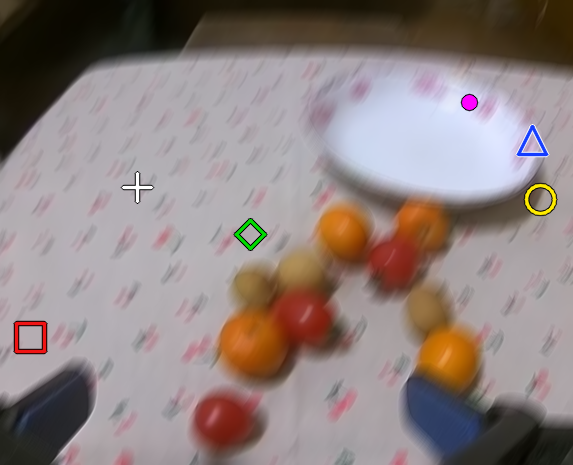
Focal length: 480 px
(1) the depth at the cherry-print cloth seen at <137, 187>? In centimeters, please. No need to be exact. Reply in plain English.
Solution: The depth of the cherry-print cloth seen at <137, 187> is 35 cm.
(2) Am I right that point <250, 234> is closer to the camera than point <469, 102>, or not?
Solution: Yes
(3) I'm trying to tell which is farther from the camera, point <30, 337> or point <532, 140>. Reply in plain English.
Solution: Of the pair point <30, 337> and point <532, 140>, the one farther out is point <532, 140>.
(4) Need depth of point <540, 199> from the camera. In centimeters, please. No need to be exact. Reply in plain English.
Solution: The depth at point <540, 199> is 34 cm.
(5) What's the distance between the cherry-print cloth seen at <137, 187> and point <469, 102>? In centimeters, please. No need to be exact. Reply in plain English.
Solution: The estimated distance from point <469, 102> to the cherry-print cloth seen at <137, 187> is 29 cm.
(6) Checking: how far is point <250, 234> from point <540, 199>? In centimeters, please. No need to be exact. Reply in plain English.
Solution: The distance separating point <250, 234> and point <540, 199> is roughly 22 cm.
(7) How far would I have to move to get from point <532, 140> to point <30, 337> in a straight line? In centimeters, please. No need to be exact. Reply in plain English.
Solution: The estimated distance from point <30, 337> to point <532, 140> is 38 cm.
